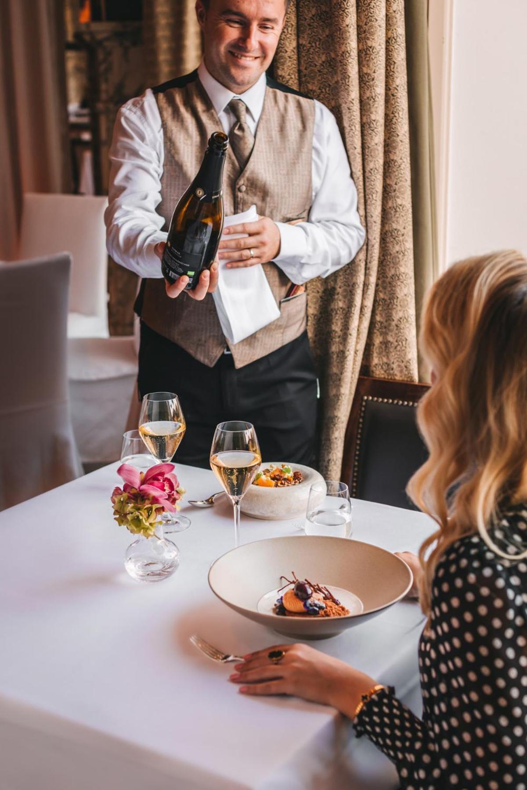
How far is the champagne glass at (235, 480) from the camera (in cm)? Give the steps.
Opposite edges: (218, 424), (238, 545)
Real size ≈ 18.1 cm
Apparent size = sqrt((238 - 218)^2 + (545 - 424)^2) = 123 px
Focal length ≈ 780 px
Distance from the camera = focal length * real size / apparent size = 780 * 18.1 / 123 = 114.8 cm
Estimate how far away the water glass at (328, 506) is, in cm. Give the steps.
Opposite edges: (328, 481), (328, 536)
Real size ≈ 8.2 cm
Apparent size = 536 - 481 = 55 px
Distance from the camera = focal length * real size / apparent size = 780 * 8.2 / 55 = 116.3 cm
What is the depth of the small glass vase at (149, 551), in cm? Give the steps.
Opposite edges: (127, 572), (174, 544)
Real size ≈ 7.9 cm
Apparent size = sqrt((174 - 127)^2 + (572 - 544)^2) = 55 px
Distance from the camera = focal length * real size / apparent size = 780 * 7.9 / 55 = 112.0 cm
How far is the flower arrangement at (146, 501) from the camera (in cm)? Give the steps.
Opposite edges: (148, 468), (147, 538)
Real size ≈ 9.8 cm
Apparent size = sqrt((148 - 147)^2 + (538 - 468)^2) = 70 px
Distance from the camera = focal length * real size / apparent size = 780 * 9.8 / 70 = 109.2 cm
